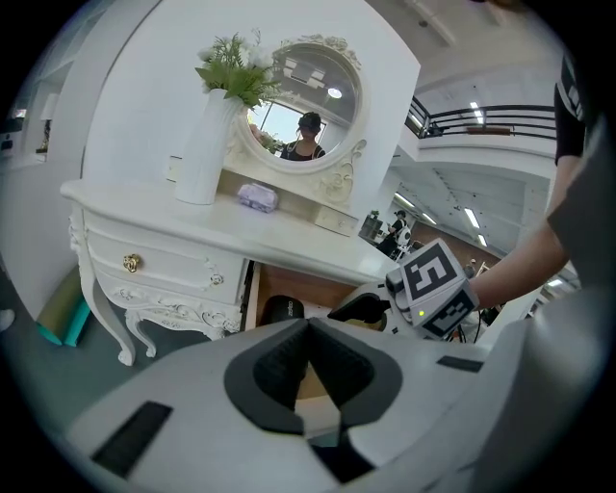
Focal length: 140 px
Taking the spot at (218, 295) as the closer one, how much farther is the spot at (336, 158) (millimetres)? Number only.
289
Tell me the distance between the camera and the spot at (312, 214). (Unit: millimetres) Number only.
557
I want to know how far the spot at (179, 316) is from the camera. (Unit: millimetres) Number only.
225
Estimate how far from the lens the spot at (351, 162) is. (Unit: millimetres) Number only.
558
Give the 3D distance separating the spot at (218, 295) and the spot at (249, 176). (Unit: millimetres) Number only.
352
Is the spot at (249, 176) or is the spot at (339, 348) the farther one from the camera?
spot at (249, 176)
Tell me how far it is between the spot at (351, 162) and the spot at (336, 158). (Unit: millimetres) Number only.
78
